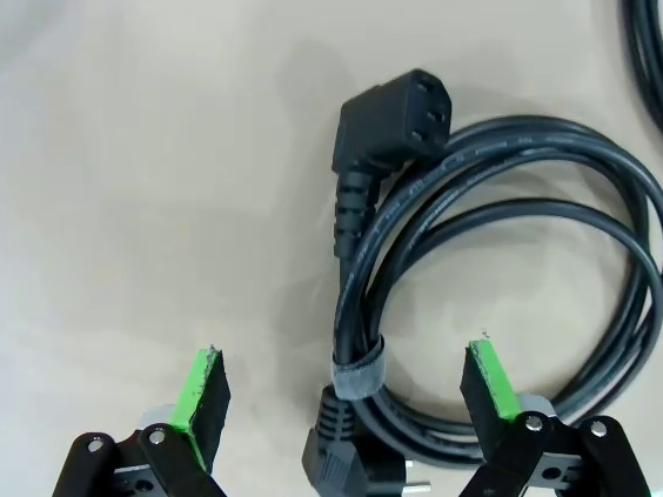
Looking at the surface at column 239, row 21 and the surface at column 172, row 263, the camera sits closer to the surface at column 239, row 21.
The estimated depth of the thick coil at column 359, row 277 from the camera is 5.2 inches.
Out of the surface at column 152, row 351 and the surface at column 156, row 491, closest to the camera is the surface at column 156, row 491.
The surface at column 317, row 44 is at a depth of 5.2 inches.
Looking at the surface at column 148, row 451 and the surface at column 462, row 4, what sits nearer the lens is the surface at column 148, row 451.
